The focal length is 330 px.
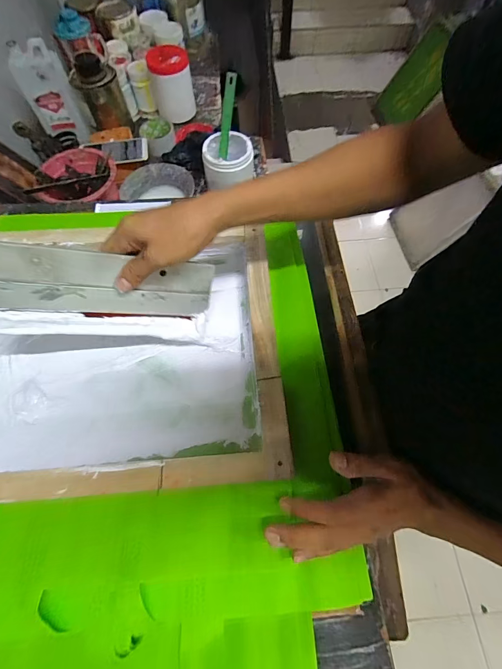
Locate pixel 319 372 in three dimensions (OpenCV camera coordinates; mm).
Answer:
(92, 49, 441)

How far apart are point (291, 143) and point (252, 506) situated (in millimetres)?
2097

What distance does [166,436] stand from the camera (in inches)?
15.88

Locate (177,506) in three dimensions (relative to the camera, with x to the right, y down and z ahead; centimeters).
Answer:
(-8.0, 18.8, 37.2)

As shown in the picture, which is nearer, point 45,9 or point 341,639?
point 341,639

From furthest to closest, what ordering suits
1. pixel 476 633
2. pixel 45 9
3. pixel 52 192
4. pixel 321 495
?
pixel 476 633 > pixel 45 9 > pixel 52 192 > pixel 321 495

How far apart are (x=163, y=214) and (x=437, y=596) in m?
1.493

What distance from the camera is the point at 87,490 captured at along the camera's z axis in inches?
13.56

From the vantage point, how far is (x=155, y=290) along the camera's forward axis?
0.376 meters

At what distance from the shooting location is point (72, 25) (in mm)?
631

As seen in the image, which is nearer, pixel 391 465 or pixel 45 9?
pixel 391 465

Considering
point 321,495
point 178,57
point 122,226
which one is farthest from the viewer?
point 178,57

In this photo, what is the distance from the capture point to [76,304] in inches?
13.83

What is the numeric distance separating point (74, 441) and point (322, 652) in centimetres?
41.8

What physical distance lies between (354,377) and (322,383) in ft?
0.167

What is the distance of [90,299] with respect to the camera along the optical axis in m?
0.353

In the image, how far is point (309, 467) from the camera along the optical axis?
0.392m

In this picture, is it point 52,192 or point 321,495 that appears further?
point 52,192

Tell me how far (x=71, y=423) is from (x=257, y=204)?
0.337m

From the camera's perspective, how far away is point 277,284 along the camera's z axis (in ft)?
1.595

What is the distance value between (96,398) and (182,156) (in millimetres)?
630

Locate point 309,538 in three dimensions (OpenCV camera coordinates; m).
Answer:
(0.054, 0.184, 0.307)

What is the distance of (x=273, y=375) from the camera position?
0.394 m
